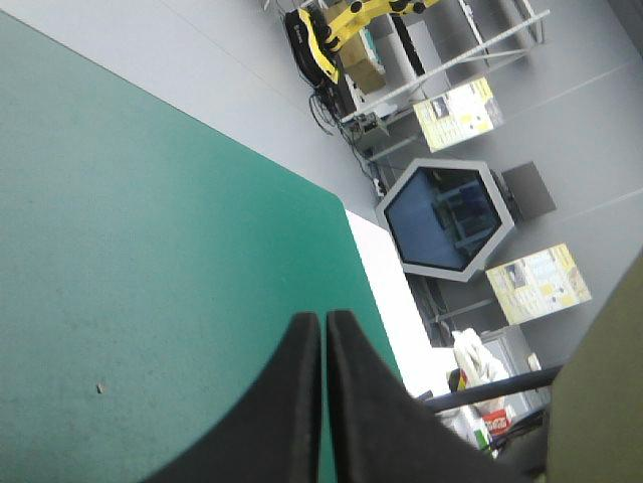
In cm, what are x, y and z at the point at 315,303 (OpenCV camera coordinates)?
(-0.2, 12.5, 71.6)

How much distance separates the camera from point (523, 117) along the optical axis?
4.234 metres

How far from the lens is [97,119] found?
0.474m

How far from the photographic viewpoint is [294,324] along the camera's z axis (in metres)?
0.108

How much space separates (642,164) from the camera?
3.819m

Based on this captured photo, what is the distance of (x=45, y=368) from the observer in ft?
1.078

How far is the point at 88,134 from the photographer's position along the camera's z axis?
455 mm

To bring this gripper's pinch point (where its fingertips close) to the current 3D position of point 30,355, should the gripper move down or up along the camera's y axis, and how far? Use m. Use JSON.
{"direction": "down", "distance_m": 0.058}

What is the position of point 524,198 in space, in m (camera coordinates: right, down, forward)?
(1.700, -0.149, 4.100)

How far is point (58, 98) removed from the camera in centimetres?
44.1

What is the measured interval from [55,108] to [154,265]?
6.29 inches

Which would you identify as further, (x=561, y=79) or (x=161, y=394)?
(x=561, y=79)

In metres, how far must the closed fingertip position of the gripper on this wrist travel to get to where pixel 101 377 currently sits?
0.301

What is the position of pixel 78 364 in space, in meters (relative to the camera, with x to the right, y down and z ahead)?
(-0.167, 0.103, 0.351)

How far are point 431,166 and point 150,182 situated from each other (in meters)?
3.859

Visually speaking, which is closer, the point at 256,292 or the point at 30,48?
the point at 30,48

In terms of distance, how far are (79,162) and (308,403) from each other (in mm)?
413

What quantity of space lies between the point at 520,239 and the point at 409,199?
37.59 inches

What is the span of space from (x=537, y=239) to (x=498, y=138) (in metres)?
0.928

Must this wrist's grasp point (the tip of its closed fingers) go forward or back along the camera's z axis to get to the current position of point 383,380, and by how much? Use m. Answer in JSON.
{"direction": "back", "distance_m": 0.035}

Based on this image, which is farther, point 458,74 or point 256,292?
point 458,74

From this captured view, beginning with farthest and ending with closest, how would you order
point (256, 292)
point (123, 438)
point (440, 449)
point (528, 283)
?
1. point (528, 283)
2. point (256, 292)
3. point (123, 438)
4. point (440, 449)

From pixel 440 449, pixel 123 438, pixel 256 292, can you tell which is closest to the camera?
pixel 440 449

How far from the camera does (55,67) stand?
1.493ft

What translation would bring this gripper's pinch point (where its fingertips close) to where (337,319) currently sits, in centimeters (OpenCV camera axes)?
(0.3, -0.9, -0.9)

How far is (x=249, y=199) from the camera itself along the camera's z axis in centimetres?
66.8

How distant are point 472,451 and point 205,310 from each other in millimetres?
453
